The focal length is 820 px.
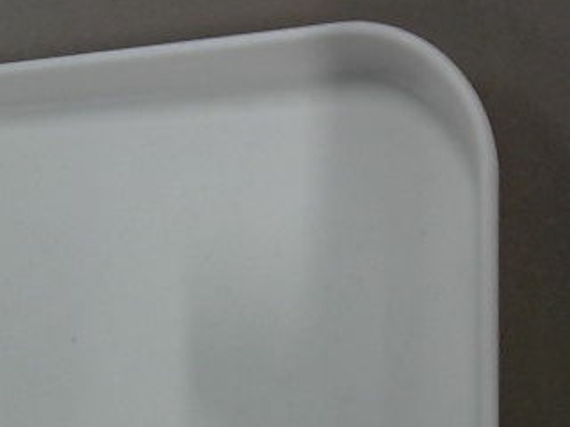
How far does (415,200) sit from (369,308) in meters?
0.03

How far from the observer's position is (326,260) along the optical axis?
0.19 m

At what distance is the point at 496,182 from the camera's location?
0.16m

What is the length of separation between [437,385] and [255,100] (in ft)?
0.26

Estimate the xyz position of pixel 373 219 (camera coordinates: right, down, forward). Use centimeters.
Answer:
(2.0, 0.1, 18.2)

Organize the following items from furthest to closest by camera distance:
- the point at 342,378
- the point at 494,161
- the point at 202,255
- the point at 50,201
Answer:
the point at 50,201, the point at 202,255, the point at 342,378, the point at 494,161

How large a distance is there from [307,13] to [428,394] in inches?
3.65

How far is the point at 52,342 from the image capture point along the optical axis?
22.2cm

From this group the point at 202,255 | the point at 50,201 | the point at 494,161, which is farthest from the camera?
the point at 50,201

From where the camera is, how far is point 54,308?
22.3 cm

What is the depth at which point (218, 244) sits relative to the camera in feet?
0.66

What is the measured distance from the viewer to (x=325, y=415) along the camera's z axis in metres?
0.18

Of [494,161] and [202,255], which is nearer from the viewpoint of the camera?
[494,161]

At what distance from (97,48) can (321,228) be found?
0.08 m

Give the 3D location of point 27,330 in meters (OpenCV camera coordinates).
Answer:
(-0.068, 0.031, 0.227)

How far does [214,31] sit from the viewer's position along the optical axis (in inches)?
8.26

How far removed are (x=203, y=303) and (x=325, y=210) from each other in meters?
0.04

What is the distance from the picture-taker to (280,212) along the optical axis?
0.19 metres

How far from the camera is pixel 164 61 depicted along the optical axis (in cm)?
20.2

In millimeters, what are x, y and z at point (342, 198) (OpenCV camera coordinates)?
(13, -3, 187)

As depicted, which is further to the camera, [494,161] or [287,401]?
[287,401]

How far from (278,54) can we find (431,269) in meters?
0.06

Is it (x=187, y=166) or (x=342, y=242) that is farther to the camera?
(x=187, y=166)
